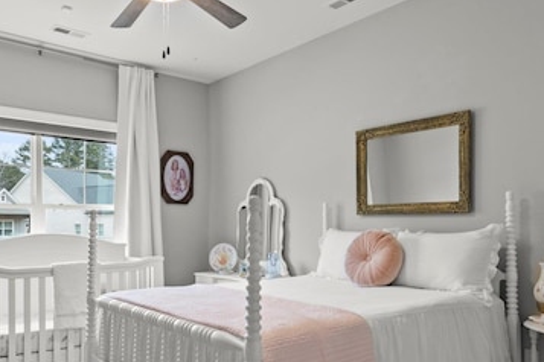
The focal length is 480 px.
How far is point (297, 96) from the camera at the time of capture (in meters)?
4.13

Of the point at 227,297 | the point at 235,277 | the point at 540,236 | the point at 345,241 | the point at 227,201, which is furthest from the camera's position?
the point at 227,201

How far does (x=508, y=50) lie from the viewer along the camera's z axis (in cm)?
292

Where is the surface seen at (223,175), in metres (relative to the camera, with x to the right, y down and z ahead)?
(-0.50, -0.04, 4.82)

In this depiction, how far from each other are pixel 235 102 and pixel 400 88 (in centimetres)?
179

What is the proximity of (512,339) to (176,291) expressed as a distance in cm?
181

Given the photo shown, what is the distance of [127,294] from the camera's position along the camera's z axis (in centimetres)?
233

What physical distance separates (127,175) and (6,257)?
1254 millimetres

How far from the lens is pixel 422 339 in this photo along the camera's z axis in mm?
2051

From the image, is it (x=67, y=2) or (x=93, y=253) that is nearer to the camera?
(x=93, y=253)

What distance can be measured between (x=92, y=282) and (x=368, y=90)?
2311 mm

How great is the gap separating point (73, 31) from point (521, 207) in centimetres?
321

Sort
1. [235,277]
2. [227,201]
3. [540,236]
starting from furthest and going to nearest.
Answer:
[227,201] → [235,277] → [540,236]

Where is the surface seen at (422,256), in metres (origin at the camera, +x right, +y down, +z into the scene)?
(0.83, 0.43, 2.77)

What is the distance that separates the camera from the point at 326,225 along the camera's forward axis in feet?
12.3

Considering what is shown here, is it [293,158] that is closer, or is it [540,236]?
[540,236]

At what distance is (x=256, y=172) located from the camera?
14.7ft

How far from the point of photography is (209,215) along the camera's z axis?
16.1 ft

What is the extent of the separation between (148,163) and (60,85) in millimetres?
983

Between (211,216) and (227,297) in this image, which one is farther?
(211,216)

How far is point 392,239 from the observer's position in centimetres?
289

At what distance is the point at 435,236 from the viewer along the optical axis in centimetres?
282

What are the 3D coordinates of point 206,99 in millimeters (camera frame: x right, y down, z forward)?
(-692, -824, 5042)
